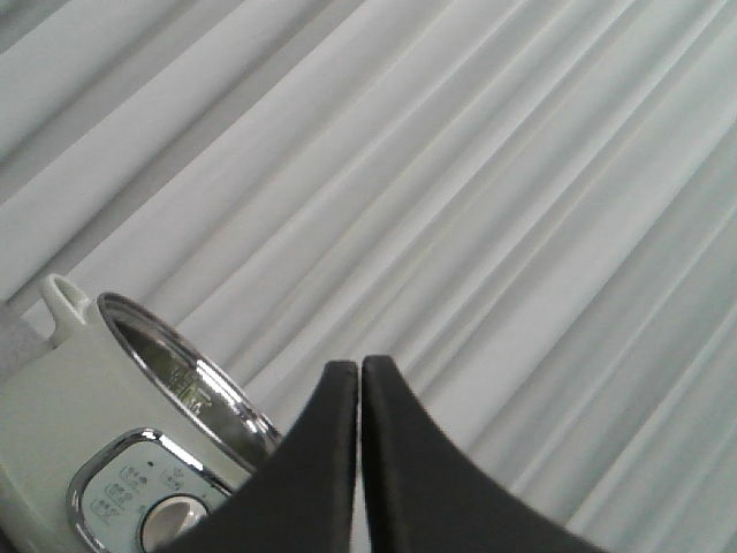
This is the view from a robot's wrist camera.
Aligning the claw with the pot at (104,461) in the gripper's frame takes 14.9 centimetres left and 17.1 centimetres down.
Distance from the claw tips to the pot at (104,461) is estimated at 28.7 centimetres.
